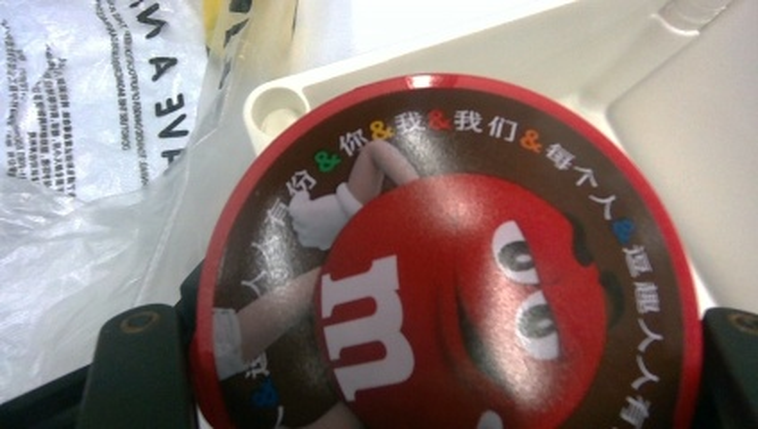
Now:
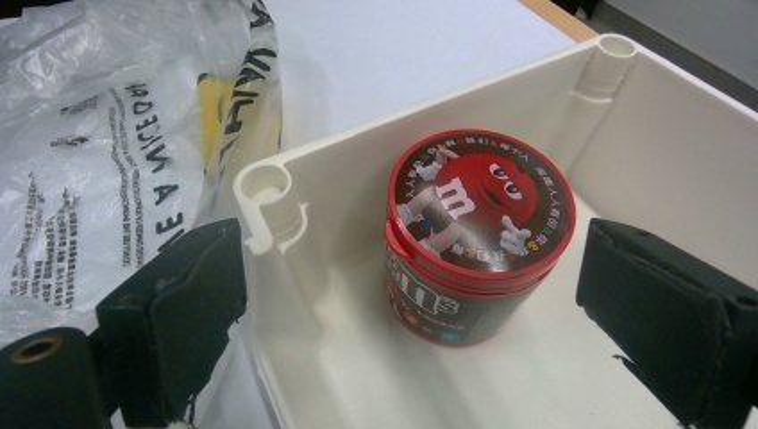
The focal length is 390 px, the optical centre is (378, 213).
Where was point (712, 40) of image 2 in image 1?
out of view
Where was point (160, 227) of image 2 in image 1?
[159, 109]
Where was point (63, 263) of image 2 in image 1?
[59, 138]
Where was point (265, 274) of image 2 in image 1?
hidden
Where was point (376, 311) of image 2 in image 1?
hidden
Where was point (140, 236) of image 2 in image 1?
[138, 117]
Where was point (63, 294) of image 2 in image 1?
[64, 172]
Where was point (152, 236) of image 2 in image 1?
[152, 119]
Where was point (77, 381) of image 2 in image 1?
on the gripper
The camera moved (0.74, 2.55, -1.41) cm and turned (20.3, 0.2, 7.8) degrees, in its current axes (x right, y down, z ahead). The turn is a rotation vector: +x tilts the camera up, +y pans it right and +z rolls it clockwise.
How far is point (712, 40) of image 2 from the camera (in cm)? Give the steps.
Match in image 1: out of view, so can't triangulate
Depth: about 101.2 cm
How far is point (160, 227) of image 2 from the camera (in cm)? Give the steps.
Match in image 1: (159, 109)
Lens distortion: small
Corrected for the turn = (159, 109) rotated by (-20.3, -0.2, -7.8) degrees = (158, 279)
Parallax in y = 279 - 227 = 52 px
Pixels from centre = 279 - 213 = 66 px
Depth = (focal length * move down - pixels from centre * move ahead) / parallax = (390 * 2.55 - 66 * (-1.41)) / 52 = (994.5 - (-93.06)) / 52 = 1087.56 / 52 = 20.9 cm
